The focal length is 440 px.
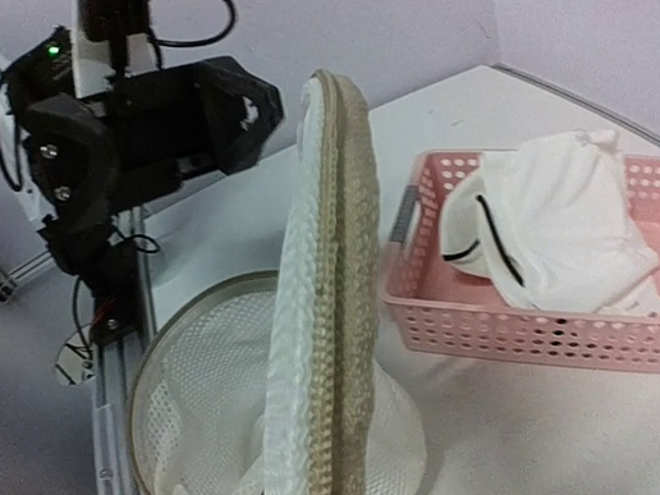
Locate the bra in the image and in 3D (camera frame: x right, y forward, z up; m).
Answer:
(564, 232), at (0.216, 0.365, 0.015)

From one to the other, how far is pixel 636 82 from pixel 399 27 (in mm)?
404

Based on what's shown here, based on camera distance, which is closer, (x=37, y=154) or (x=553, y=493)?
(x=37, y=154)

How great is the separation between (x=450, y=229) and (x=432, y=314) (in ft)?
0.350

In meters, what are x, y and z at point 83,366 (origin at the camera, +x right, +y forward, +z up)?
(-0.297, 0.460, -0.143)

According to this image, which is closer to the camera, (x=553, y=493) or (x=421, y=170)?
(x=553, y=493)

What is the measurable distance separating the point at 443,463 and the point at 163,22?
0.641m

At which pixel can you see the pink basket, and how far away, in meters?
[513,322], 0.304 meters

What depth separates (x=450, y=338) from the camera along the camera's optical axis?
0.344m

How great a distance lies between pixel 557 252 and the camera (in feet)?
1.179

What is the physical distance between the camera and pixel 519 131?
0.594 m

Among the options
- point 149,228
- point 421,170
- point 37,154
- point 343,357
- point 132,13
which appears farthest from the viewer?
point 149,228

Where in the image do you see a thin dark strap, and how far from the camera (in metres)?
(498, 243), 0.353 metres

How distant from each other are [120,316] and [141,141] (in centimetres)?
35.6

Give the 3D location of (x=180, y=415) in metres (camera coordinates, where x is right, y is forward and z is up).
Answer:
(-0.078, 0.211, -0.089)

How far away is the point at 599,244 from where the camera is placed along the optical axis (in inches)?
14.09

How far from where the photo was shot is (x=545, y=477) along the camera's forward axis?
0.268 meters

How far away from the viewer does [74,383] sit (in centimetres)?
44.4

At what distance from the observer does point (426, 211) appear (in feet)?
1.460

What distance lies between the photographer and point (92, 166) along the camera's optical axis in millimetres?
146
